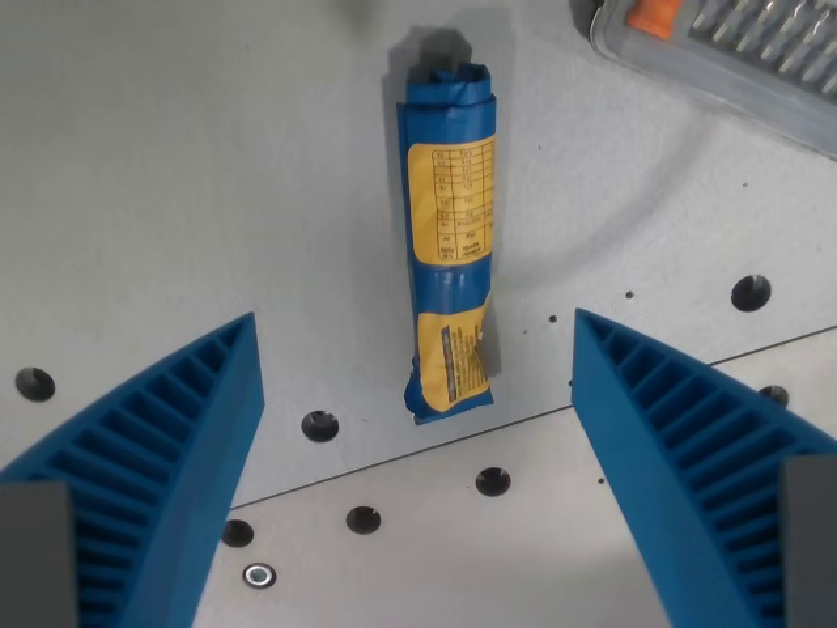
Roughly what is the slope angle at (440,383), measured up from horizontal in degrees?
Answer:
10°
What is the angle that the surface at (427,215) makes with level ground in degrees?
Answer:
30°
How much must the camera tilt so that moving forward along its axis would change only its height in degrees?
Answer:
25°
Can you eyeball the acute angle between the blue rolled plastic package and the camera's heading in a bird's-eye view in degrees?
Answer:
1°
